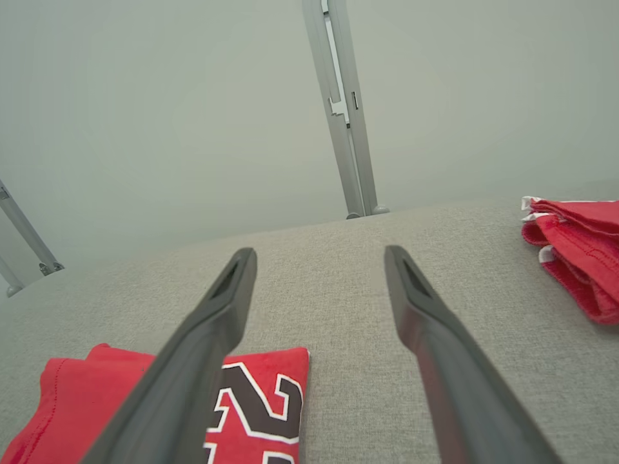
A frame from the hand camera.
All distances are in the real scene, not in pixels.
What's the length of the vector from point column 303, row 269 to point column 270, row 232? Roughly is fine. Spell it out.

fourteen centimetres

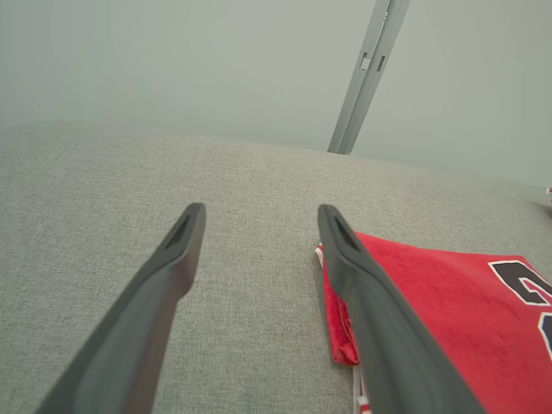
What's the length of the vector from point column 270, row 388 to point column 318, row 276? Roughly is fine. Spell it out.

ten centimetres

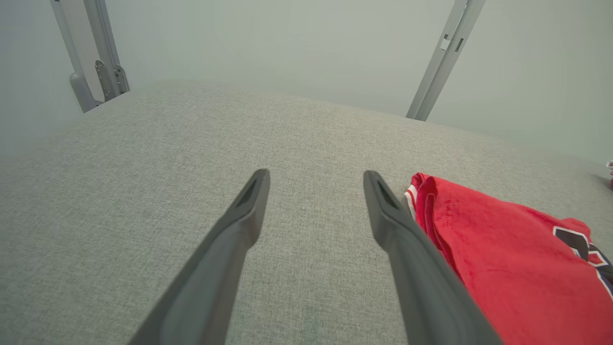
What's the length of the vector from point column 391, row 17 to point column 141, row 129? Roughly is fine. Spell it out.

sixty-four centimetres

